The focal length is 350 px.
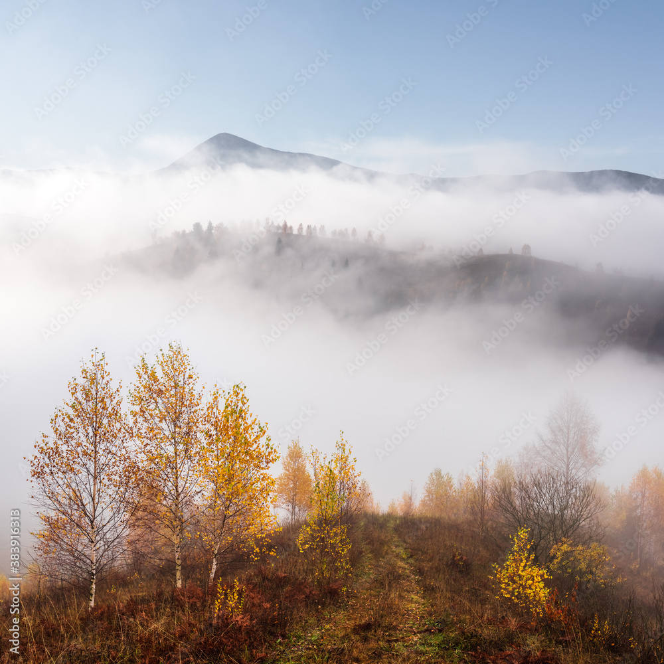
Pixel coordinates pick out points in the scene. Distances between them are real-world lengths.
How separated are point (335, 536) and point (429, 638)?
21.9 ft

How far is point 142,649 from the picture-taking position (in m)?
9.44

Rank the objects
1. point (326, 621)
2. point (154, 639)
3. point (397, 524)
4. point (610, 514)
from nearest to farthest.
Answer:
1. point (154, 639)
2. point (326, 621)
3. point (397, 524)
4. point (610, 514)

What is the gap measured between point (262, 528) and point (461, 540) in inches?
938

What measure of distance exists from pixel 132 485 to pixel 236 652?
8.70m

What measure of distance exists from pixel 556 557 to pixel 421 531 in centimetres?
1267

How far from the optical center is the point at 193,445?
1639 centimetres

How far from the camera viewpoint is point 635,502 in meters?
59.1

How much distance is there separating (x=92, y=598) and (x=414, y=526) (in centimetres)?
2977

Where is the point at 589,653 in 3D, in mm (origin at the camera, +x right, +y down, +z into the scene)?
(7291, 9098, 9852)

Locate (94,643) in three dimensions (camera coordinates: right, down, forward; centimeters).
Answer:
(-660, 865, 966)

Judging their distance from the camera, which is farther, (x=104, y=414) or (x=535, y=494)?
(x=535, y=494)

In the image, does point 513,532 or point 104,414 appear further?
point 513,532

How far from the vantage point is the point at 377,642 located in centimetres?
1134

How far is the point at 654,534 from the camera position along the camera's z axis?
176ft

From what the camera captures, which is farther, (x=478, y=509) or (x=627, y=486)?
(x=627, y=486)

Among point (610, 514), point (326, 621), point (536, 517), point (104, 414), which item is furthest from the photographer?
point (610, 514)

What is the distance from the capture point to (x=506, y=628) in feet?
37.6

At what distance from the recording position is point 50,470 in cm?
1456

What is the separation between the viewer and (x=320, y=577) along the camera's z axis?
16.8 meters

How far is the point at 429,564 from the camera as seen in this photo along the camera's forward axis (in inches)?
873

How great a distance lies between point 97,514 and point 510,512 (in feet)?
78.9

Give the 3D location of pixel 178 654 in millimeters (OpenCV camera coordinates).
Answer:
(-4062, 8556, 9227)
